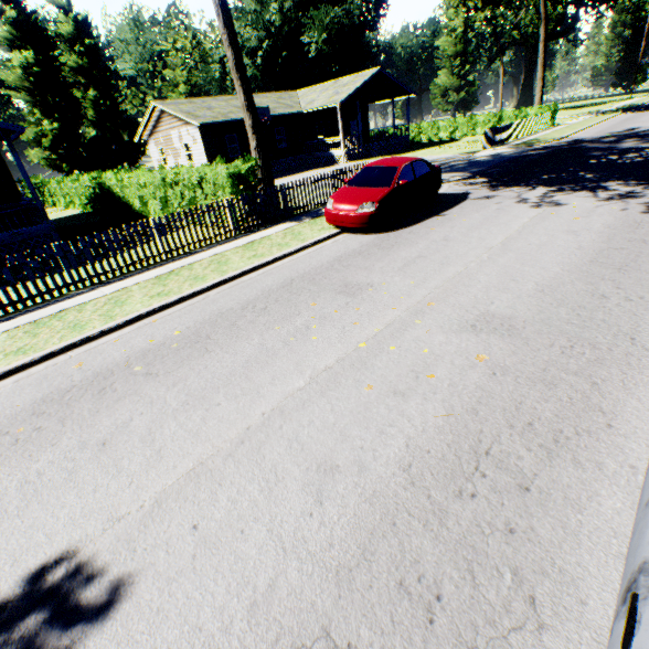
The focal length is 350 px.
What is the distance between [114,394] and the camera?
16.1ft

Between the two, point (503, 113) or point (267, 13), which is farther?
point (267, 13)

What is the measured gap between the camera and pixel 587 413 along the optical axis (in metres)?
3.55

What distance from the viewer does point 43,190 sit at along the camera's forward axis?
33858 mm

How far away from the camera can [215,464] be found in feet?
11.8

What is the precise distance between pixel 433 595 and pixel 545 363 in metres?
2.99

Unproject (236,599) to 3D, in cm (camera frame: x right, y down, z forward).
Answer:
(-62, 194, 252)

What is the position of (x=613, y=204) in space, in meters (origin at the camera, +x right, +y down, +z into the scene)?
(7.56, -3.14, 9.34)

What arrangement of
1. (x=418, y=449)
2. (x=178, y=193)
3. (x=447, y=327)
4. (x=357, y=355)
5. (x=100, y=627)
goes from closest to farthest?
(x=100, y=627) < (x=418, y=449) < (x=357, y=355) < (x=447, y=327) < (x=178, y=193)

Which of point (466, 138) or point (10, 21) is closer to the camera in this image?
point (466, 138)

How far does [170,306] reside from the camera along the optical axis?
7.46 metres

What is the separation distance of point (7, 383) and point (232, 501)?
4.95 meters

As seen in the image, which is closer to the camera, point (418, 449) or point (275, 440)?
point (418, 449)

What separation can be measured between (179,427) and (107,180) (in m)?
22.0

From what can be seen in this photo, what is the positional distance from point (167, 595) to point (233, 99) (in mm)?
36230

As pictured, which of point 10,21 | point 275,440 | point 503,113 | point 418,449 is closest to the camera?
point 418,449

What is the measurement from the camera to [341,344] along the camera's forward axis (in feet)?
17.1

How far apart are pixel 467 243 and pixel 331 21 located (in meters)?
40.9

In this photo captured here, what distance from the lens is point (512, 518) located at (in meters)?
2.77

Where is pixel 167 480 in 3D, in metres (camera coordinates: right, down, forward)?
(-1.56, 1.55, 3.50)

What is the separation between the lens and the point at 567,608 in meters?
2.26

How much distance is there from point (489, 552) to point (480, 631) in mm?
501

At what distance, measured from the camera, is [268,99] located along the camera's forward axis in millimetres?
32106
